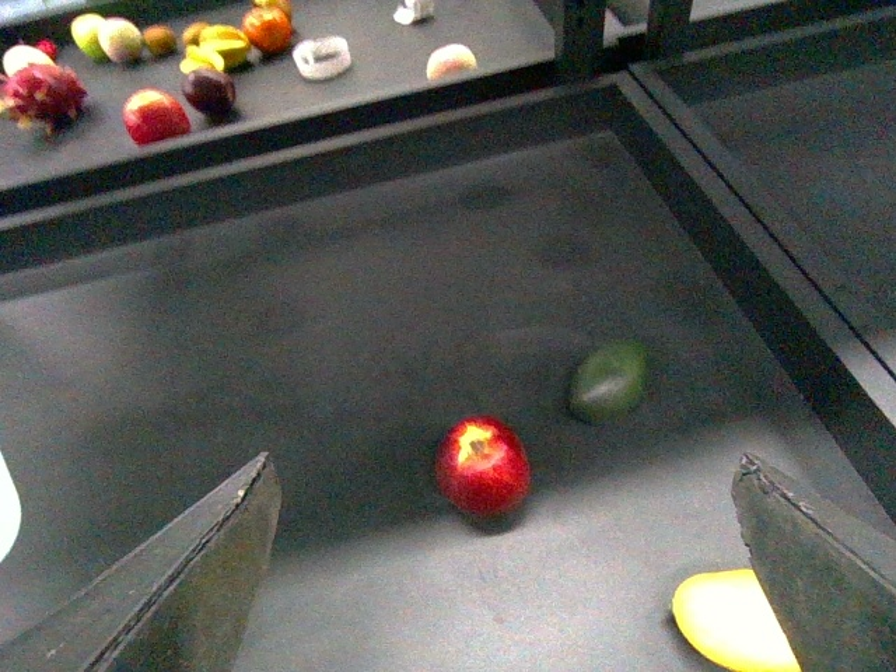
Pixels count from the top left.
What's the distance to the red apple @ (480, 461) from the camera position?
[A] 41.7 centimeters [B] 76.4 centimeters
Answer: A
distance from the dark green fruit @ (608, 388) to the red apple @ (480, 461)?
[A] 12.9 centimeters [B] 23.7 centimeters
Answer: A
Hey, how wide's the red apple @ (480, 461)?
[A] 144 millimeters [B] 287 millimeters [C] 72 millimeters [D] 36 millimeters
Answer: C
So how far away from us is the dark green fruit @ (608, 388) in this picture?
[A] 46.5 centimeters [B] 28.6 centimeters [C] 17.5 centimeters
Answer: A
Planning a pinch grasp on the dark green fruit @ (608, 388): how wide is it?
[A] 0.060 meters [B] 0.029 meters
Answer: A
